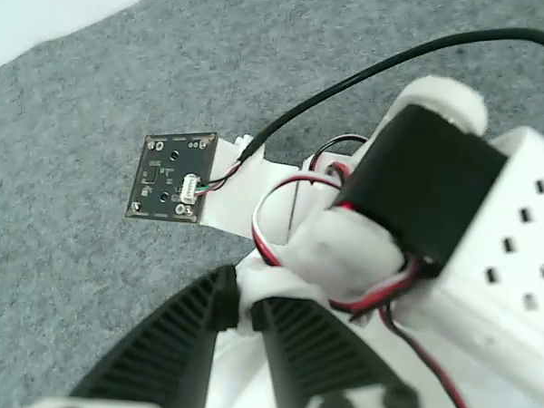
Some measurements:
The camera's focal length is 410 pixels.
Q1. Roughly how far is pixel (45,240) from pixel (95,387) in the actual scene? In cm, please. Round it.
A1. About 27 cm.

Q2. Depth estimate for pixel (162,268), please. In cm, please. Round it.
A2. About 29 cm.

Q3. Give me the depth of pixel (45,240). In cm, please. Round it.
A3. About 31 cm.

